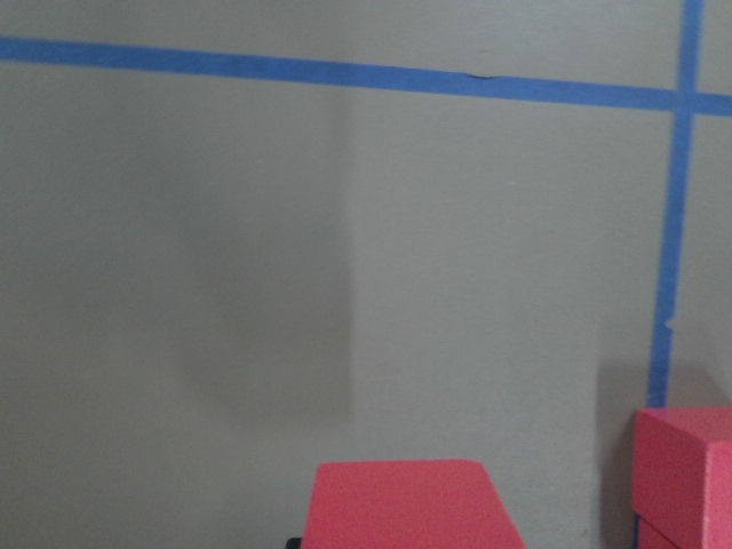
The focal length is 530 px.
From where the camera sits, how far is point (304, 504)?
0.247m

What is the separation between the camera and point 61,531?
242 millimetres

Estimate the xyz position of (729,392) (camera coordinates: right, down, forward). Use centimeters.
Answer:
(17.5, 5.6, 25.4)

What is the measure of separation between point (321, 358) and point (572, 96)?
16.5cm

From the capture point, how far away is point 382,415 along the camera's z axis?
24.7cm

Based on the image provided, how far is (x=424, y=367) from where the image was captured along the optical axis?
0.808 feet

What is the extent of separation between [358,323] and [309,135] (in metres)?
0.087

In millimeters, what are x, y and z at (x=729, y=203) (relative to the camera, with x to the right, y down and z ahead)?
(170, -35, 248)

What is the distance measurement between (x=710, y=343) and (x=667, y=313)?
1.03 inches

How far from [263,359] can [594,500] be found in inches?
6.73

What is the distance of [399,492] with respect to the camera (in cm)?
14.7

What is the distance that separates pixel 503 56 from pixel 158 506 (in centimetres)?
25.8

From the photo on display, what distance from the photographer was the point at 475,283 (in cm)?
24.5

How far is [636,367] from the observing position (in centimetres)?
25.1

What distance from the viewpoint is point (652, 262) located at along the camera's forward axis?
24.9cm

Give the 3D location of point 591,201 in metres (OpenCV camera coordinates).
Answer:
(0.104, -0.035, 0.245)

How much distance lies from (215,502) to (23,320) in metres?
0.119

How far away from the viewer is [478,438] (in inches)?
9.82
